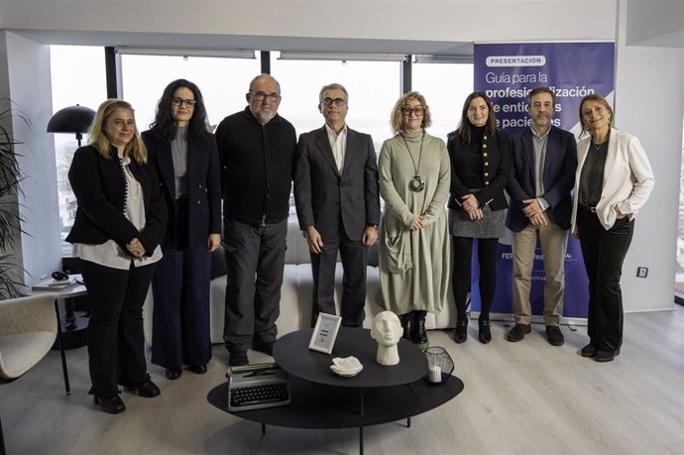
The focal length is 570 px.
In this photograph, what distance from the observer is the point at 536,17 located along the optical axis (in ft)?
14.5

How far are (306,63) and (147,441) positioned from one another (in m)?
3.55

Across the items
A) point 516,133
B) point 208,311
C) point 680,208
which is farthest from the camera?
point 680,208

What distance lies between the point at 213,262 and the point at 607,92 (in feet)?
10.4

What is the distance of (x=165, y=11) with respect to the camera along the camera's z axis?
415 centimetres

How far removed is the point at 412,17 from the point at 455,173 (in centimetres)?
140

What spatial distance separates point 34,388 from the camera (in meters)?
3.20

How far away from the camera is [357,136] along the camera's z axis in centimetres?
354

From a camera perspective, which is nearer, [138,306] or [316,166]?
[138,306]

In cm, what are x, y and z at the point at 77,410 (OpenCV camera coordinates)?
(-134, 93, 291)

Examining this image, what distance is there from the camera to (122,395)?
10.1ft

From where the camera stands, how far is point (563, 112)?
4320 mm

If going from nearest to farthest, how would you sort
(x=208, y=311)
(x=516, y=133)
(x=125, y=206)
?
(x=125, y=206)
(x=208, y=311)
(x=516, y=133)

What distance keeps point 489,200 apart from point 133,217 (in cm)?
215

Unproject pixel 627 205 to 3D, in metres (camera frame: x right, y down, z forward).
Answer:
(1.67, -0.13, 3.35)

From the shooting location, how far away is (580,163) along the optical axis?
11.7 ft

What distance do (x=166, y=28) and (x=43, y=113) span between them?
3.88 ft

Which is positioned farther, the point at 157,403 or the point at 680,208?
the point at 680,208

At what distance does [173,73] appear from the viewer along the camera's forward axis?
4953mm

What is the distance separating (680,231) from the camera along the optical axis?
5.06m

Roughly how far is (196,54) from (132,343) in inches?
110

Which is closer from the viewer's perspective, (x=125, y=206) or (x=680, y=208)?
(x=125, y=206)

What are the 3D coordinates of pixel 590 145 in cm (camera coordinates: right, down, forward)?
(155, -51, 358)
